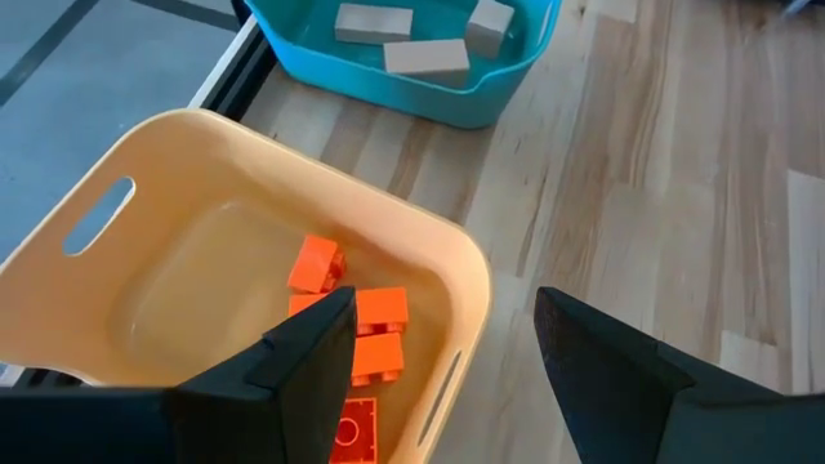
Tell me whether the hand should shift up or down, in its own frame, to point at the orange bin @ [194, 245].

Down

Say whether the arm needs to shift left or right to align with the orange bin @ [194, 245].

Left

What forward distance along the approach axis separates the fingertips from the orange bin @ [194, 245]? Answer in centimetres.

15.4 centimetres

